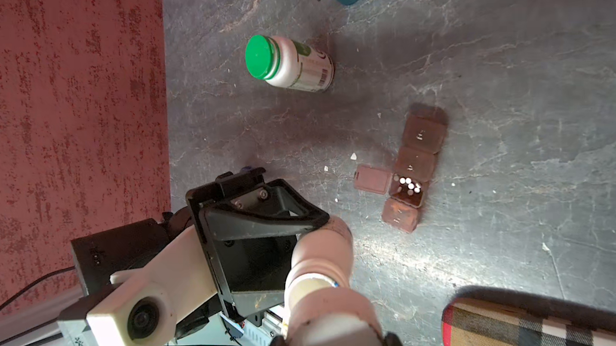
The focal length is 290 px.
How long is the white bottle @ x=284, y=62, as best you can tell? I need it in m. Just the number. 0.109
